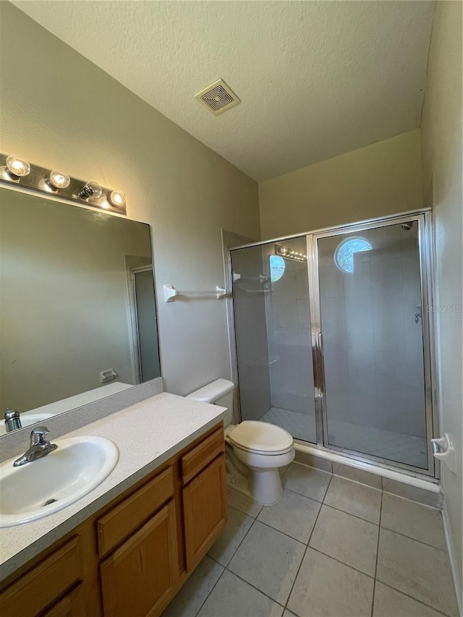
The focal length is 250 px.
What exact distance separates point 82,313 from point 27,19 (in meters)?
1.33

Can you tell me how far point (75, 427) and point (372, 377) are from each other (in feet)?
7.59

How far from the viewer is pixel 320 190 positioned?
8.02 ft

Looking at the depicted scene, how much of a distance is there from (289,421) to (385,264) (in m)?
1.73

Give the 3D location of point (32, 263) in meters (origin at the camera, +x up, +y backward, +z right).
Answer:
(0.20, -1.10, -0.89)

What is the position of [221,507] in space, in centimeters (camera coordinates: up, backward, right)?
(-105, -130, -6)

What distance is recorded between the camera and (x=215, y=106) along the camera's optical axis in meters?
1.65

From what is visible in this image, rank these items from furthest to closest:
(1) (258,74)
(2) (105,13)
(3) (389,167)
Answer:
(3) (389,167), (1) (258,74), (2) (105,13)

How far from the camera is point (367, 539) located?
1.39 m

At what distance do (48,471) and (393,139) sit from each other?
3.13m

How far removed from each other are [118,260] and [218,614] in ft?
5.80

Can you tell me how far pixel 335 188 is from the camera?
2.37 meters

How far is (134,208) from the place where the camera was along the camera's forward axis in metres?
1.51

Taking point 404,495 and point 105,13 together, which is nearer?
point 105,13

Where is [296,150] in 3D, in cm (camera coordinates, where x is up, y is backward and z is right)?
(141, -219, 58)

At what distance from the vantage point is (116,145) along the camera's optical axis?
4.67 feet

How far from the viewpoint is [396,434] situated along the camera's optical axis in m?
2.11

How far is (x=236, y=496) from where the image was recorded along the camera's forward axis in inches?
68.1

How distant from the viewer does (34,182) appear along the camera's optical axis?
3.59 ft

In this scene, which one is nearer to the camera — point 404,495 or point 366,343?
point 404,495

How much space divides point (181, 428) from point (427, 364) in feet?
5.22

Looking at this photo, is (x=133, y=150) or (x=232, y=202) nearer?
(x=133, y=150)

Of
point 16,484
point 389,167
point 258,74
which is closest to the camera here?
point 16,484
